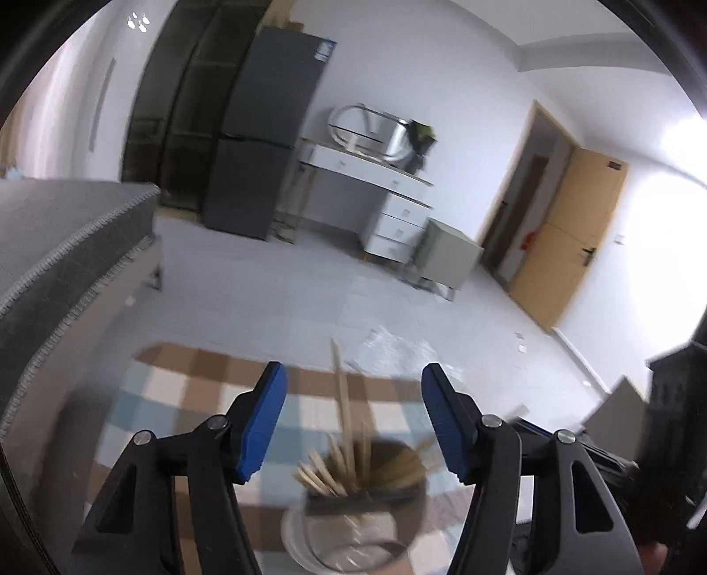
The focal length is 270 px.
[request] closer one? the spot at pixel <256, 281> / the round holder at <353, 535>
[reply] Should be the round holder at <353, 535>.
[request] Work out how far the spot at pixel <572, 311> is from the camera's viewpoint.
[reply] About 2.17 meters.
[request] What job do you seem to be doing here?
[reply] I seem to be putting thin wooden sticks into a round holder or taking them out.
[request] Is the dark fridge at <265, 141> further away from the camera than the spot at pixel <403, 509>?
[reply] Yes.
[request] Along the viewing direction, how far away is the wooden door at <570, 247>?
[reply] Maybe 2.14 meters.
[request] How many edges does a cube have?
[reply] A cube has twelve edges.
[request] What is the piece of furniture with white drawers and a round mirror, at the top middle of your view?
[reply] A dressing table
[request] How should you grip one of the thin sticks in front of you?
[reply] Gently, near its middle, keeping it steady
